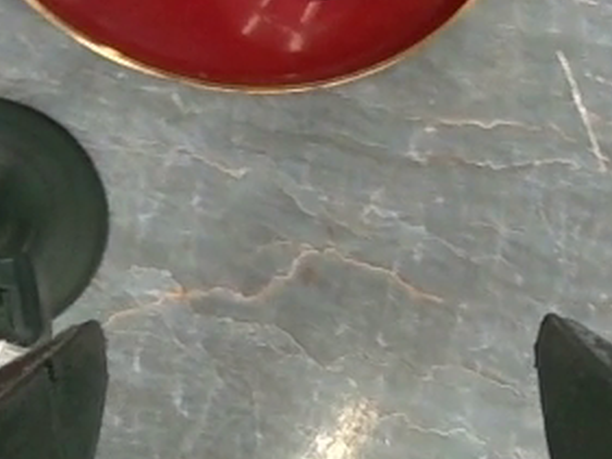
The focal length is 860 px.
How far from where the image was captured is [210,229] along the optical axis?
16.55 inches

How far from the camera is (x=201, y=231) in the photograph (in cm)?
41.9

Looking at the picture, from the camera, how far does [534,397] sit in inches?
17.78

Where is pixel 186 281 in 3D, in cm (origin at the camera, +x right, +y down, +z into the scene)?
(-5.8, 2.5, 41.7)

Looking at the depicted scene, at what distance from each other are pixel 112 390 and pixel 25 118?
0.133m

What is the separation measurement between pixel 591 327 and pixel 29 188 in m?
0.298

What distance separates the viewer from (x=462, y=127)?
1.469 ft

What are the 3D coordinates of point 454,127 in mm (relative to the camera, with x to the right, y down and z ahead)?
(78, -54, 447)

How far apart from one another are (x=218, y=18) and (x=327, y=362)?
178mm

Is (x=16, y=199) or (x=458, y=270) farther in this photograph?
(x=458, y=270)

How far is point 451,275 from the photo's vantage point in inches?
17.50

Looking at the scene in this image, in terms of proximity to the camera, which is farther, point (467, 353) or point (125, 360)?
point (467, 353)

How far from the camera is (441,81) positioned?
0.446 m

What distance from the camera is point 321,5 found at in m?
0.431

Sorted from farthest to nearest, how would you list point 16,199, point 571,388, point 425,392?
point 425,392 → point 16,199 → point 571,388

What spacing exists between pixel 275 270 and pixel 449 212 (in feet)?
0.318

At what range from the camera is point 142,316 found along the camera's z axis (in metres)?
0.412

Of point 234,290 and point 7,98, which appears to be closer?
point 7,98

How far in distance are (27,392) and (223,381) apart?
311mm

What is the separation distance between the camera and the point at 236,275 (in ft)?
1.385

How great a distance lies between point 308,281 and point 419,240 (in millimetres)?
62

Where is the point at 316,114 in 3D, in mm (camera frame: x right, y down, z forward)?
(6, -58, 432)

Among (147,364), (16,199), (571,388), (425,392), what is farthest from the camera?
(425,392)
